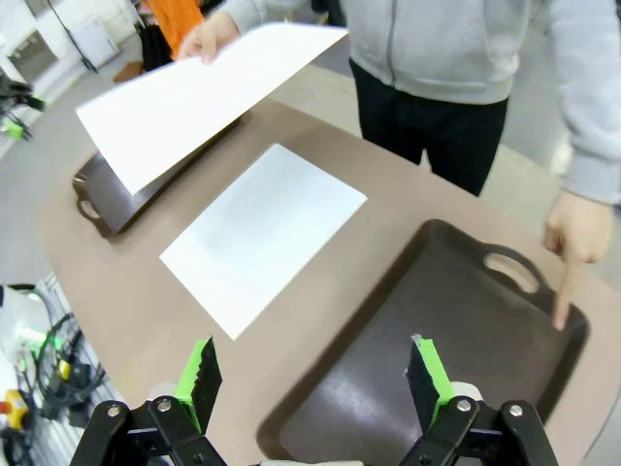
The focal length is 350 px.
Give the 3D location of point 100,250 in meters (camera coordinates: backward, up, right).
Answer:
(-0.604, -0.022, -0.417)

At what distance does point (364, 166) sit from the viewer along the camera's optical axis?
57.7 centimetres

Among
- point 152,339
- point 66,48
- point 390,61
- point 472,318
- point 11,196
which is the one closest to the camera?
point 472,318

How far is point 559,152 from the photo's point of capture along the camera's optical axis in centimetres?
157.0

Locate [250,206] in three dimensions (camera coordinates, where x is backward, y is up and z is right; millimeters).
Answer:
(-580, 56, -103)

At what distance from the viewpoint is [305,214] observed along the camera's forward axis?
1.813ft

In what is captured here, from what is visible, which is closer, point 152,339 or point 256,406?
point 256,406

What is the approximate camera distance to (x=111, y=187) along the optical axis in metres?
0.676

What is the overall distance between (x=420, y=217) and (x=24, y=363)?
93.4 cm

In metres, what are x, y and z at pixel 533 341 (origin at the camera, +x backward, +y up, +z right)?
(-0.387, -0.135, 0.294)

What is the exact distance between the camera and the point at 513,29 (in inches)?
15.61

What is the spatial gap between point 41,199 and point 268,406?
265.5cm

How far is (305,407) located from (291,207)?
0.308 meters

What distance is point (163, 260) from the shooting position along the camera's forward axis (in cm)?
56.3

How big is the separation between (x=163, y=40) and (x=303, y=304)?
273.1 cm

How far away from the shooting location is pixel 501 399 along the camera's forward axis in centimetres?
36.2

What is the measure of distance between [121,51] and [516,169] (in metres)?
3.780

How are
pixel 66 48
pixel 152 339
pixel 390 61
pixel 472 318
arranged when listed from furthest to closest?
pixel 66 48 > pixel 390 61 > pixel 152 339 > pixel 472 318

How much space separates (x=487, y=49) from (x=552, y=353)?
45.1 centimetres

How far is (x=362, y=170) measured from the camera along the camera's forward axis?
22.60 inches

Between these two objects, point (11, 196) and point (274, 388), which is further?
point (11, 196)

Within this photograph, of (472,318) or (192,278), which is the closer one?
(472,318)

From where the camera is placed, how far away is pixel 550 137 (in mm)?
1631
